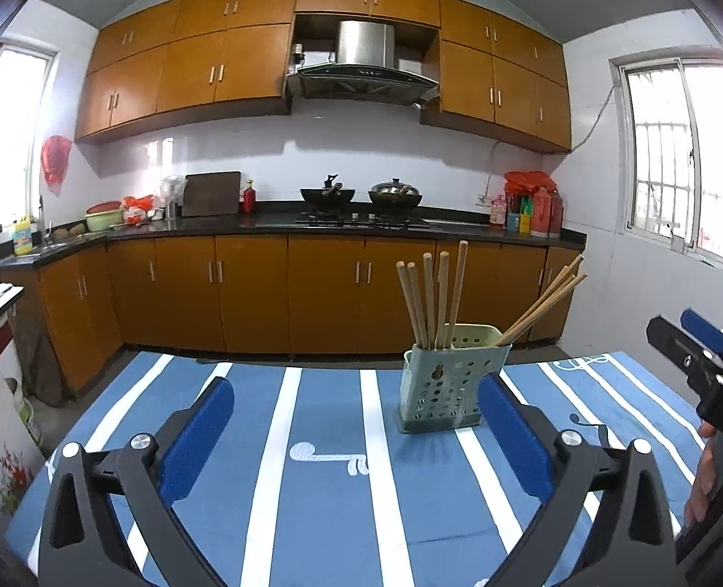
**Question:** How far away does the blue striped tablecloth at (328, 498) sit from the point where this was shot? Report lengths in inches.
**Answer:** approx. 10.5in

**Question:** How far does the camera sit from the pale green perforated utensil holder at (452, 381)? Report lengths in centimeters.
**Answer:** approx. 35.5cm

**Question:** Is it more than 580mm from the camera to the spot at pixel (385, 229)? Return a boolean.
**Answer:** true

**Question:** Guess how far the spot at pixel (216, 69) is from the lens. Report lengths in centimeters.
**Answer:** approx. 117.1cm

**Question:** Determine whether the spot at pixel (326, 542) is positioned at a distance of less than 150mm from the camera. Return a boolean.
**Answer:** false

